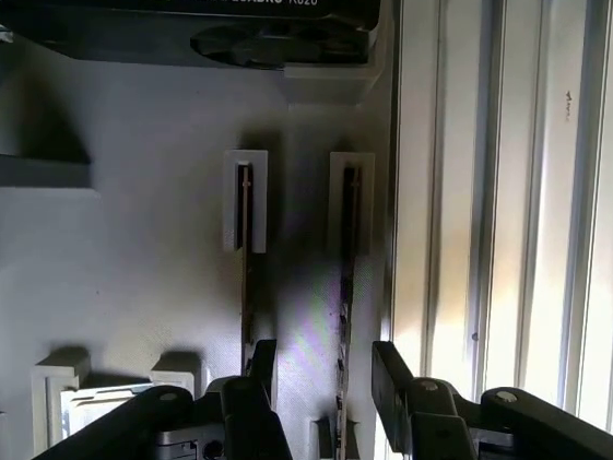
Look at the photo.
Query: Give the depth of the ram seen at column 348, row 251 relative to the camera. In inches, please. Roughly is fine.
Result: 7
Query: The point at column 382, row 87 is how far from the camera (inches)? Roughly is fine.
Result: 7
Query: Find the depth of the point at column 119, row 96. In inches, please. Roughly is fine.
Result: 7
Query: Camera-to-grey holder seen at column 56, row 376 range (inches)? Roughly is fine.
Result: 7
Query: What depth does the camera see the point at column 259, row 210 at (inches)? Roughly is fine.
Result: 6
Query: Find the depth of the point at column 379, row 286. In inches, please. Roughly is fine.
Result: 7
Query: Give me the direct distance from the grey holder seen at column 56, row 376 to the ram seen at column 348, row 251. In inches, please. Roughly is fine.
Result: 5
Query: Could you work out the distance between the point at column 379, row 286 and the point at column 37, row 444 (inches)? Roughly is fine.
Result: 6
